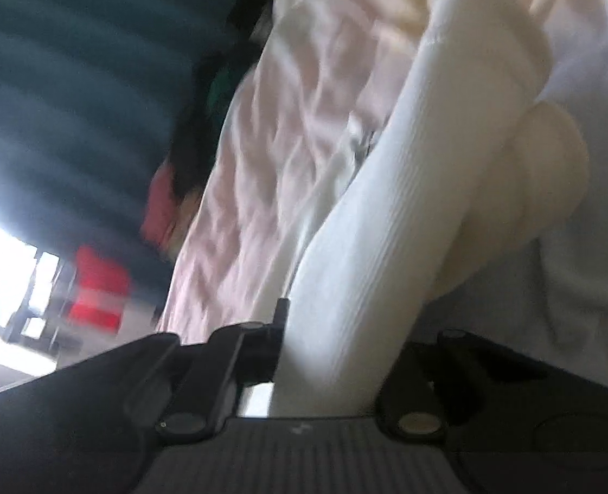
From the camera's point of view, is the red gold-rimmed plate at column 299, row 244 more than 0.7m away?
This photo doesn't show any red gold-rimmed plate.
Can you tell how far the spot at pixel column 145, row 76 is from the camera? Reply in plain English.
Close to 1.38m.
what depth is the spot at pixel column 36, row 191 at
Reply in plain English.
Looks like 1.39m.
